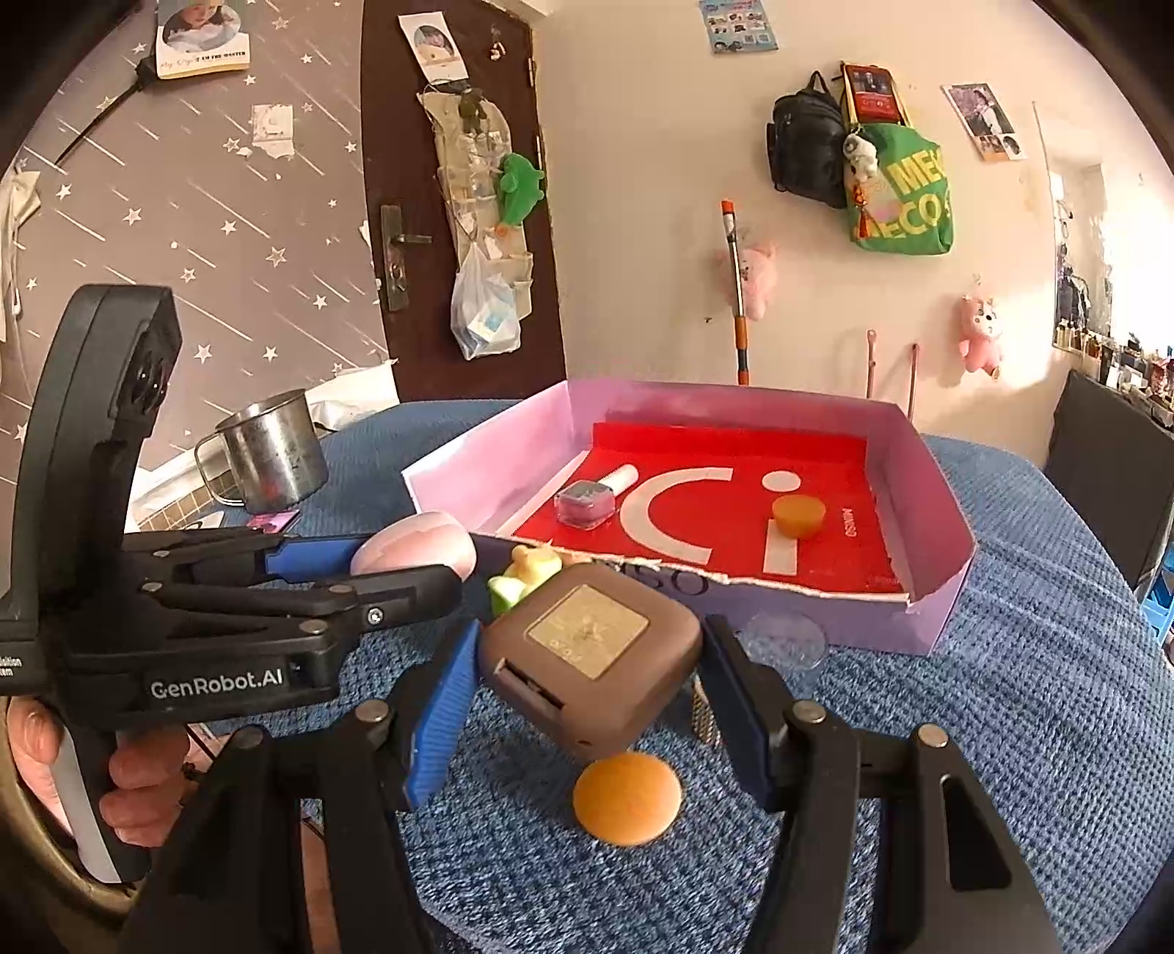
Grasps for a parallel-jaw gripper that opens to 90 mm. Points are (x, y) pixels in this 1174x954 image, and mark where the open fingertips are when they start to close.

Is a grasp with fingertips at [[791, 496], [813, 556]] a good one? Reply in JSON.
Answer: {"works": true}

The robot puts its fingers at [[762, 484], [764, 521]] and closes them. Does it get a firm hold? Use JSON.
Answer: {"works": false, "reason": "finger_hits_object"}

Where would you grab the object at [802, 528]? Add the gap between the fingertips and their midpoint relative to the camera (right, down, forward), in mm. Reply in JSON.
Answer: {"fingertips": [[757, 517], [836, 530]], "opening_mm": 58, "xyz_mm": [144, 10, 287]}

